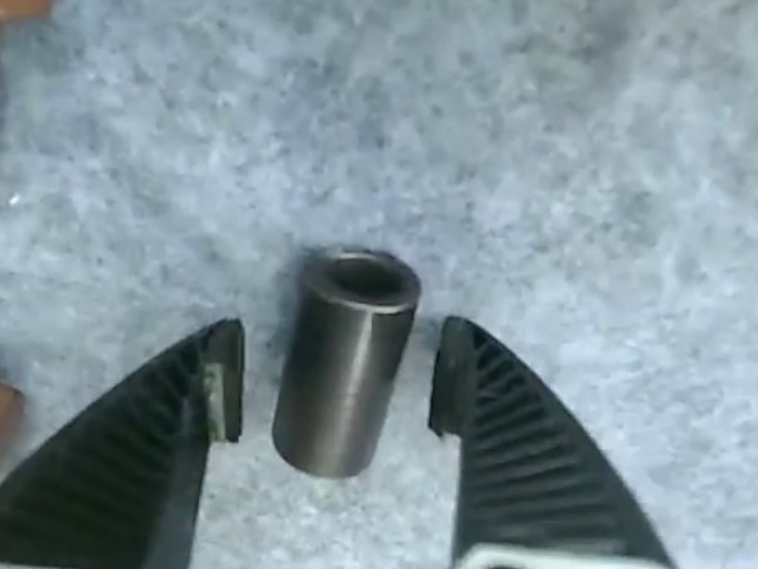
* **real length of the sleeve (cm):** 4
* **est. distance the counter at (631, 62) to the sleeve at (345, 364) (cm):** 6
